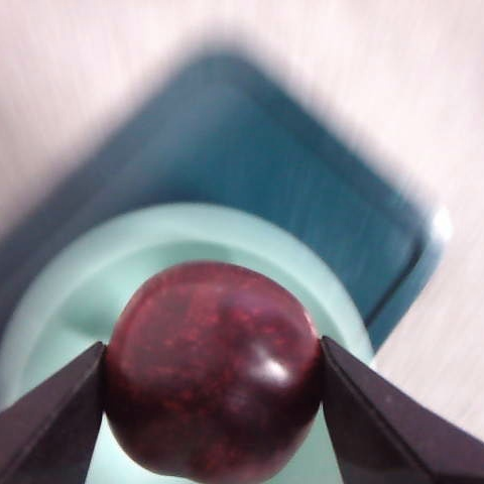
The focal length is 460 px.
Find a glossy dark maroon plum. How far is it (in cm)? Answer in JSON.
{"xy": [214, 362], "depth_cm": 9.9}
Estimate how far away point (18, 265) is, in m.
0.211
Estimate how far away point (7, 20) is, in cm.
23.8
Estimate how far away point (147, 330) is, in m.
0.107
